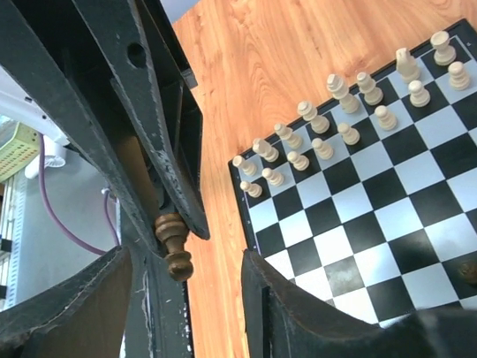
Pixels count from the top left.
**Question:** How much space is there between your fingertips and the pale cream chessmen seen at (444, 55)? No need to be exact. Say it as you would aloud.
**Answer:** three hundred thirty-nine millimetres

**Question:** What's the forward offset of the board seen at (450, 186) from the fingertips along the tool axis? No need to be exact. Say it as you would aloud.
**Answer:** one hundred thirty-eight millimetres

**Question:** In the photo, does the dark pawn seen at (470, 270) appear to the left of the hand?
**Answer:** no

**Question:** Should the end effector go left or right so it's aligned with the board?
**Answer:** right

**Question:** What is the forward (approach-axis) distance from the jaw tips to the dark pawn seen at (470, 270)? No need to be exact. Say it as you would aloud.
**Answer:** sixty-five millimetres

